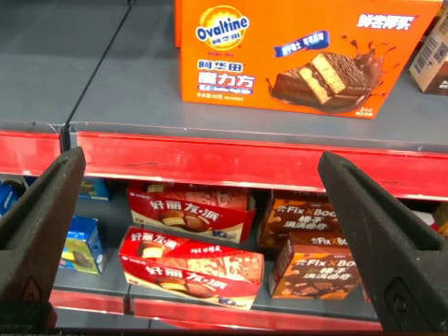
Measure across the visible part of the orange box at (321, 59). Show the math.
True size ≈ 16.8 cm
Edges: (181, 59), (408, 59)
Size in pixels = 408 - 181 = 227 px
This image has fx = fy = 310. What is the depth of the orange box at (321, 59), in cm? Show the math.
Depth = focal length * true size / size in pixels = 310 * 16.8 / 227 = 22.9 cm
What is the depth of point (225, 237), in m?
0.61
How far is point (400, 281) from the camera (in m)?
0.08
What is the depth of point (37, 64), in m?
0.34
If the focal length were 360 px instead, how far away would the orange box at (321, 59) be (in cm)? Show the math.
Depth = focal length * true size / size in pixels = 360 * 16.8 / 227 = 26.6 cm
